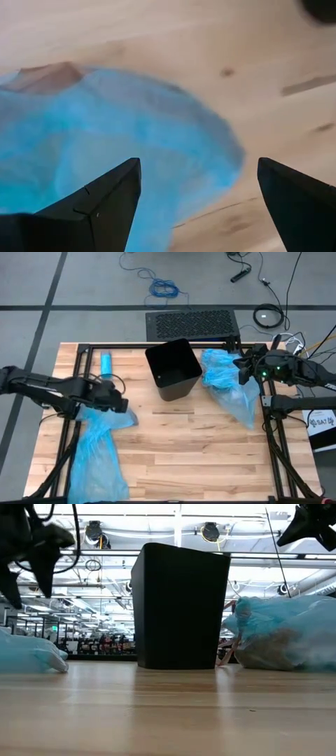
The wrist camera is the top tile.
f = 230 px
Compared with the jaws, the translucent light-blue plastic bag at (88, 140) is off to the left.
Only counting the approach direction, the translucent light-blue plastic bag at (88, 140) is forward of the fingertip plane by 84mm.
